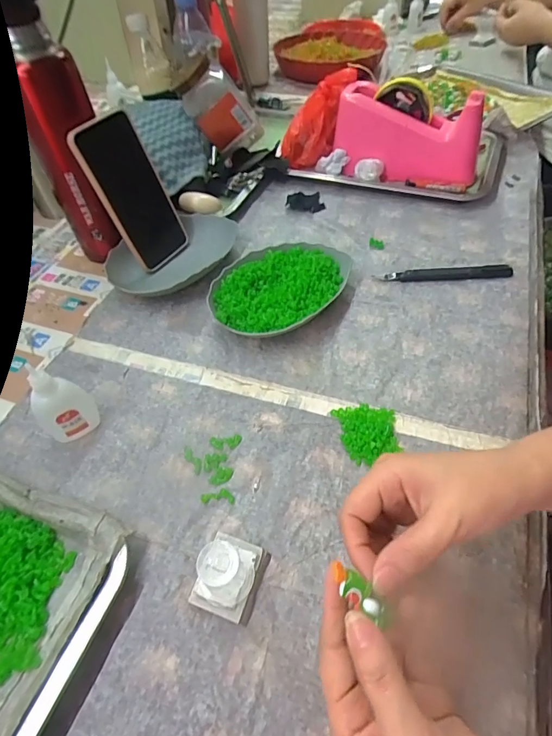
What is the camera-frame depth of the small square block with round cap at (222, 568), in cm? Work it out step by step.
Opposite edges: (240, 539), (212, 614)
Physical span parallel to the image plane ≈ 5.4 cm
Span in pixels = √((240 - 212)² + (614 - 539)²) = 80 px
Focal length ≈ 420 px
Distance = focal length × physical span / span in pixels = 420 × 5.4 / 80 = 28.4 cm
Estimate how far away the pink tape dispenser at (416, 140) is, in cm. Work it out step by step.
Opposite edges: (334, 133), (481, 133)
Physical span parallel to the image plane ≈ 20.3 cm
Span in pixels = 481 - 334 = 147 px
Distance = focal length × physical span / span in pixels = 420 × 20.3 / 147 = 58.0 cm
